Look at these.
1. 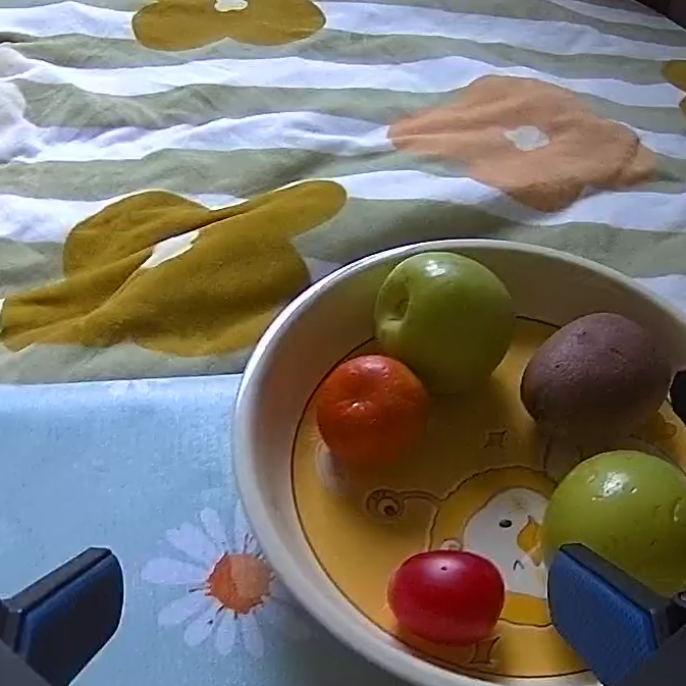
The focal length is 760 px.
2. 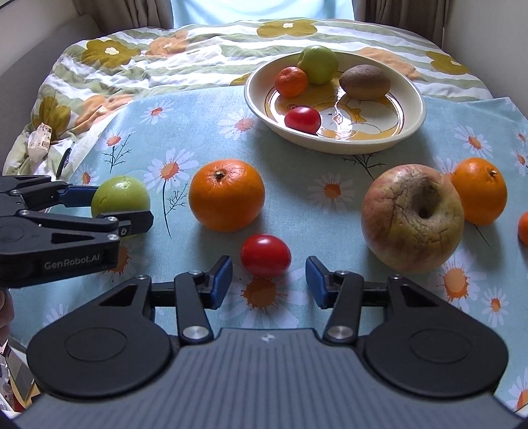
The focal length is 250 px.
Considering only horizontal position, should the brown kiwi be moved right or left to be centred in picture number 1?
Left
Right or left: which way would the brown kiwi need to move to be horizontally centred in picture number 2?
Left
